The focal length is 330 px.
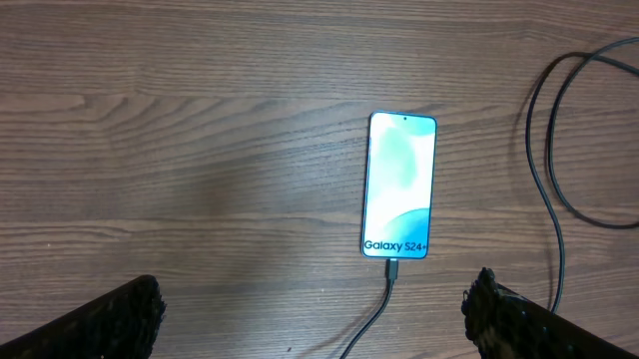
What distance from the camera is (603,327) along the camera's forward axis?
401 millimetres

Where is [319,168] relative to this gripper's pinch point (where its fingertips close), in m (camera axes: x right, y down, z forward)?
(0.001, -0.047, 0.253)

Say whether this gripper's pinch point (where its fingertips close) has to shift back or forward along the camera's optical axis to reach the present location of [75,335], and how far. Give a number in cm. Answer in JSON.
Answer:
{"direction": "back", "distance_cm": 3.1}

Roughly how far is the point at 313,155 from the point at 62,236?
0.850ft

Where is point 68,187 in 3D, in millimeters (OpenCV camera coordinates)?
(-246, 8, 313)

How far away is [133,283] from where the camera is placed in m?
0.09

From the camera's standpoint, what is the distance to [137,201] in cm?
32.2

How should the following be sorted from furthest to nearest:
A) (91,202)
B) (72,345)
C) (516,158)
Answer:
(516,158), (91,202), (72,345)

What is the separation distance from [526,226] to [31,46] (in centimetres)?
56.0

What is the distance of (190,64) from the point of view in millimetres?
329

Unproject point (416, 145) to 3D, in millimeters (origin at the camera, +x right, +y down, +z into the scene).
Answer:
(105, -38, 354)

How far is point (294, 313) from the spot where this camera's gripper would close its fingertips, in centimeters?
27.4

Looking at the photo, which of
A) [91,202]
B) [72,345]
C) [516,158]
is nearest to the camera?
[72,345]

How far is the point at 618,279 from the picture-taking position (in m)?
0.40

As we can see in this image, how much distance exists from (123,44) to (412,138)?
312 millimetres

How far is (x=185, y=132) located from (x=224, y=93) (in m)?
0.06

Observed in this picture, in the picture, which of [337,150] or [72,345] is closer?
[72,345]

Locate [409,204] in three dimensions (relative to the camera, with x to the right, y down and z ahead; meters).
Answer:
(0.098, 0.027, 0.354)

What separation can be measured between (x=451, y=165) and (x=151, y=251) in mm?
335

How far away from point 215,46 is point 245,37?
32 mm

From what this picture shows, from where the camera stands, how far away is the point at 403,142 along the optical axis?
1.157 feet

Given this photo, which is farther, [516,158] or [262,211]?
[516,158]

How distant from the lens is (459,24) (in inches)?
14.59

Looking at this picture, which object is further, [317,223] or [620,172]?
[620,172]

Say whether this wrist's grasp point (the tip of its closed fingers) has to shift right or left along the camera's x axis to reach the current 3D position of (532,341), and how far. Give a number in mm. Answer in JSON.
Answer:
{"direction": "right", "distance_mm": 48}

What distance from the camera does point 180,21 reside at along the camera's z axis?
32.7 cm

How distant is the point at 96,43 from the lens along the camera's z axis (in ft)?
1.04
